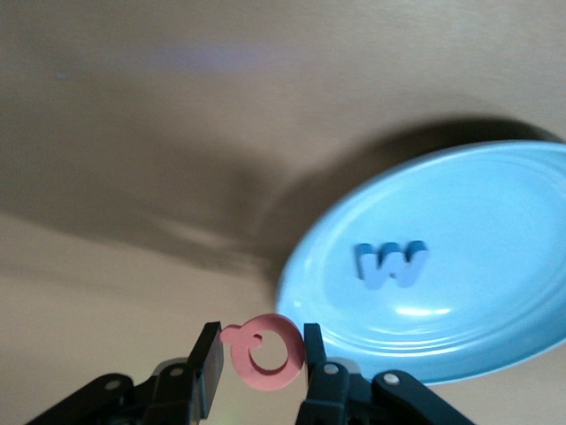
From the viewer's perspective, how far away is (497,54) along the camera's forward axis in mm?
136

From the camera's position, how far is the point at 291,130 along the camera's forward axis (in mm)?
153

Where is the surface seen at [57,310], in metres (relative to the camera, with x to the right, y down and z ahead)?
(-0.150, 0.064, 0.223)

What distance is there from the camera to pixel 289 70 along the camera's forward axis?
13.8cm

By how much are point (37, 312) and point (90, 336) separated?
0.126ft

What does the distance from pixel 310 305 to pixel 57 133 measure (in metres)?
0.162

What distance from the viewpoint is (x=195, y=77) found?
0.138 meters

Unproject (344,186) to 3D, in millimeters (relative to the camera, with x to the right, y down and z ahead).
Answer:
(30, -14, 172)

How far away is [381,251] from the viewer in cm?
19.4

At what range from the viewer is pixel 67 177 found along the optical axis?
0.538 ft

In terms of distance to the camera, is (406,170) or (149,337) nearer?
(406,170)

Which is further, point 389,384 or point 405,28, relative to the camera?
point 405,28

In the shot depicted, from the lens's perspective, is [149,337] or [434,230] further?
[149,337]

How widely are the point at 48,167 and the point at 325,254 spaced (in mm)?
145

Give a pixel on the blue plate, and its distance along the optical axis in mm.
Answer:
[494,213], 182 mm

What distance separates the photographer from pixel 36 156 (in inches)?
6.16

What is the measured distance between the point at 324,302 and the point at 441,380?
0.379 ft

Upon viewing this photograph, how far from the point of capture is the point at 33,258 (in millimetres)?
195
